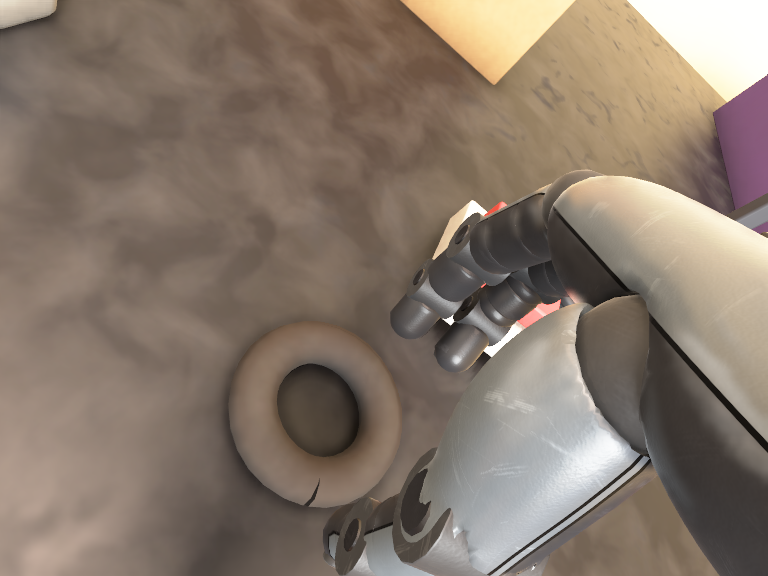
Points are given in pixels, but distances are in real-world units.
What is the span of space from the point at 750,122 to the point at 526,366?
2.926ft

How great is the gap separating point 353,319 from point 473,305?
5.03 inches

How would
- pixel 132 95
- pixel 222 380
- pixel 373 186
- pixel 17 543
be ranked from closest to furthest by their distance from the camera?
1. pixel 17 543
2. pixel 222 380
3. pixel 132 95
4. pixel 373 186

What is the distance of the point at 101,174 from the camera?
27.2 centimetres

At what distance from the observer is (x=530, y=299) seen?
188 mm

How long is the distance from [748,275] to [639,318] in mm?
15

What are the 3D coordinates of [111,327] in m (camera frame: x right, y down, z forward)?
(-0.119, 0.017, 0.243)

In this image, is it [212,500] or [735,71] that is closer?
[212,500]

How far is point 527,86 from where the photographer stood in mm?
564

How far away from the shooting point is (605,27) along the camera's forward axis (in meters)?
0.78

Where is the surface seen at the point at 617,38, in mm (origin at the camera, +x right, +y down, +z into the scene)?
(330, -352, 783)

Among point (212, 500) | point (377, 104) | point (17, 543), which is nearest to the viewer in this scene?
point (17, 543)

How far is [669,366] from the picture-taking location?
0.07m

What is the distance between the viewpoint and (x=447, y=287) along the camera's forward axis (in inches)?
7.14

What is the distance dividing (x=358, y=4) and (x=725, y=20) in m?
0.89

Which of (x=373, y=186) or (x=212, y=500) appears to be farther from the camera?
(x=373, y=186)

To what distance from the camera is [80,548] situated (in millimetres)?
203

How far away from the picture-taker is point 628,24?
84.0 centimetres

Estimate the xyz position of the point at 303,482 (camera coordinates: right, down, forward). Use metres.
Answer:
(-0.034, 0.083, 0.237)

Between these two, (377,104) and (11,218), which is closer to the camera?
(11,218)

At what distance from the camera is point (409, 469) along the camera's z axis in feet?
0.96

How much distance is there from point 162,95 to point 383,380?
202mm
